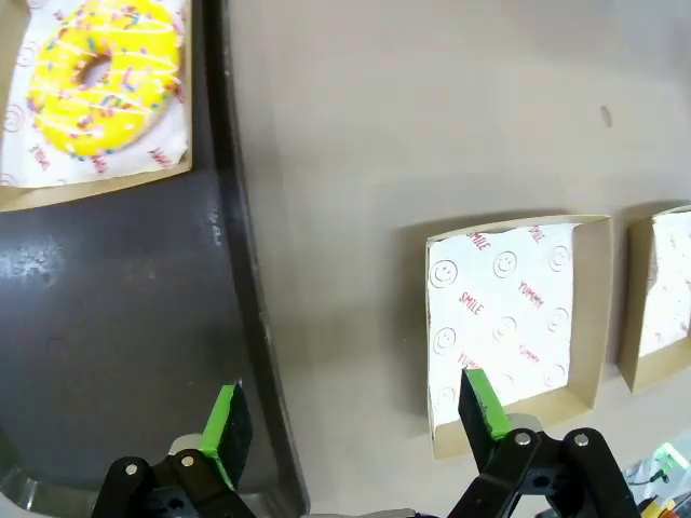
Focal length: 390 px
> Say the depth of the spot at pixel (307,379).
That's 23.4 cm.
> Distance of the spot at pixel (66,260) from the lens?
I'd say 20.0 cm.
> Tell me the distance from the viewpoint to the spot at pixel (51,410).
Its depth is about 21.6 cm.
> How far would I have to move to get from the spot at pixel (447,57) to the spot at pixel (307,379) in a straight line?
It's about 21.6 cm.
> How far off is the spot at pixel (305,268) from whoever took this picture?
Around 22.2 cm.
> depth from camera for the spot at pixel (144,277)
It's roughly 20.8 cm from the lens.
